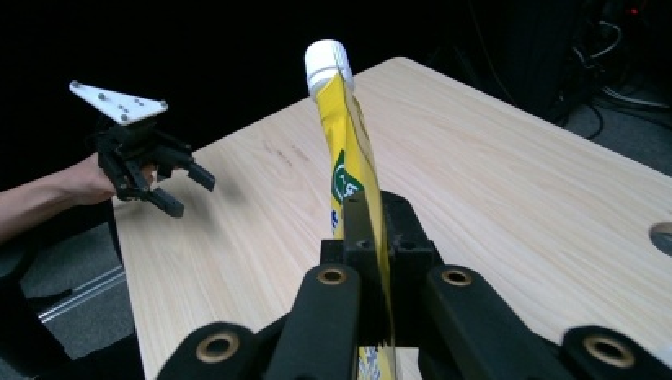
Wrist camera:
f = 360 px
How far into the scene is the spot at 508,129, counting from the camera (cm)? 51.8 cm
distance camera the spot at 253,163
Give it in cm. 56.8 cm
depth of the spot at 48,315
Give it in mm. 1220 mm
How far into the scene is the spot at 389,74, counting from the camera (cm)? 69.4 cm
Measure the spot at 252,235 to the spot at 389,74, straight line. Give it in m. 0.426 m
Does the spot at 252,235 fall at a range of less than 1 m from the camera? yes
